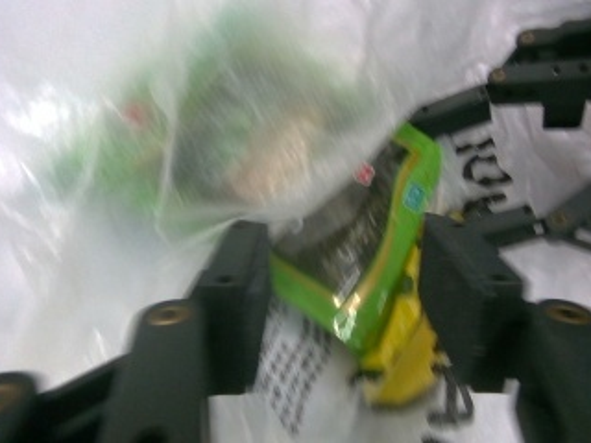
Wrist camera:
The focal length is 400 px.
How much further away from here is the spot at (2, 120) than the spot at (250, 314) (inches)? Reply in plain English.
by 3.2 inches
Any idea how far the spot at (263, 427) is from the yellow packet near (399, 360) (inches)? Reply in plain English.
Best guess: 2.2 inches.
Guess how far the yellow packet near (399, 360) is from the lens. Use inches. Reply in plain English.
The camera is 6.0 inches from the yellow packet near (399, 360).
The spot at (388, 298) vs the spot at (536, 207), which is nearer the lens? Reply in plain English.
The spot at (388, 298), I think.
